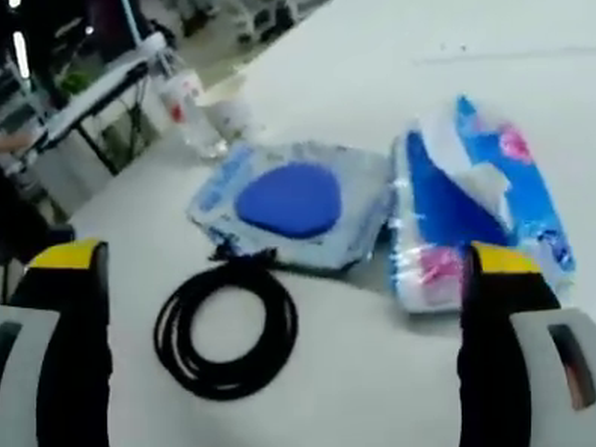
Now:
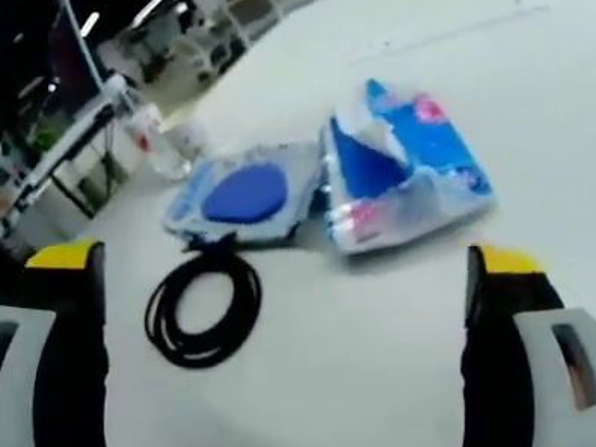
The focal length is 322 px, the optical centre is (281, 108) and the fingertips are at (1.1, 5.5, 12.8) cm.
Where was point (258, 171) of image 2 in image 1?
[307, 173]
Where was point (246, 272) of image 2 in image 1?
[282, 299]
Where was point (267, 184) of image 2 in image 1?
[318, 194]
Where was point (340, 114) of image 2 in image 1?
[424, 131]
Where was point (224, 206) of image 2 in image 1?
[262, 208]
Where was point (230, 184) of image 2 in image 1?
[271, 183]
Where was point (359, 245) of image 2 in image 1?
[429, 307]
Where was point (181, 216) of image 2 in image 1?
[210, 207]
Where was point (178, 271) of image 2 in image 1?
[198, 278]
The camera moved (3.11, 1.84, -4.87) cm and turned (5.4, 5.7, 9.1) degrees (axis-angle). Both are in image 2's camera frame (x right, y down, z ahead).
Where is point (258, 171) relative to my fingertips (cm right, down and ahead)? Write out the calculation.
Same point in image 1: (307, 173)
Lens distortion: small
Without the rotation = (307, 173) rotated by (-5.4, -5.7, -9.1) degrees = (288, 202)
Disparity in y = 202 - 171 = 31 px
Pixels from centre = 202 - 108 = 94 px
Depth = (focal length * move down - pixels from centre * move ahead) / disparity = (322 * 1.84 - 94 * (-4.87)) / 31 = (592.48 - (-457.78)) / 31 = 1050.26 / 31 = 33.9 cm
Right of the camera: about -2.4 cm
Down from the camera: about 6.8 cm
From the fingertips = (right, down, depth) - fingertips = (-2.4, 6.8, 33.9) - (1.1, 5.5, 12.8) = (-3.5, 1.3, 21.1) cm
Is that point where the fingertips would close? no
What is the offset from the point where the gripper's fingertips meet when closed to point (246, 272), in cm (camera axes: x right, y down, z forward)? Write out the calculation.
Same point in image 1: (282, 299)
Lens distortion: too large to triangulate
Estimated depth: about 21.9 cm
Right of the camera: about -2.6 cm
Down from the camera: about 12.4 cm
From the fingertips = (right, down, depth) - fingertips = (-2.6, 12.4, 21.9) - (1.1, 5.5, 12.8) = (-3.7, 6.9, 9.1) cm
Is that point where the fingertips would close? no
